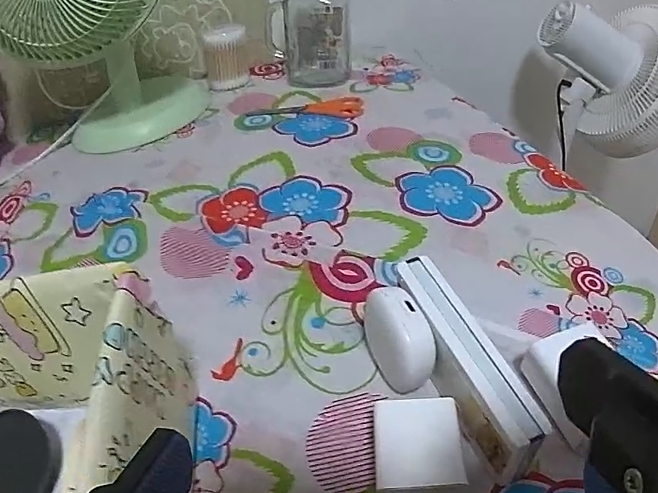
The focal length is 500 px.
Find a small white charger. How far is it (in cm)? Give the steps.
Pixel: (420, 450)
Opposite edges: (374, 448), (466, 445)
Size in the image = sqrt((466 - 374)^2 + (448 - 445)^2) = 92 px
True size ≈ 4.0 cm
Depth = focal length * true size / size in the image = 500 * 4.0 / 92 = 21.7 cm
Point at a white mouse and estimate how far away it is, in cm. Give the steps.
Pixel: (400, 337)
Opposite edges: (375, 289), (424, 386)
Size in the image = sqrt((424 - 375)^2 + (386 - 289)^2) = 109 px
True size ≈ 5.4 cm
Depth = focal length * true size / size in the image = 500 * 5.4 / 109 = 24.8 cm
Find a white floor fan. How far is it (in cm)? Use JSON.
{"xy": [629, 72], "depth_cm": 65.3}
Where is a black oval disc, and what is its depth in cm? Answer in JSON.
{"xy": [6, 474], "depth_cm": 17.7}
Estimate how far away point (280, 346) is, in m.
0.277
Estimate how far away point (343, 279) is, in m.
0.310
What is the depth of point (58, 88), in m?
0.509
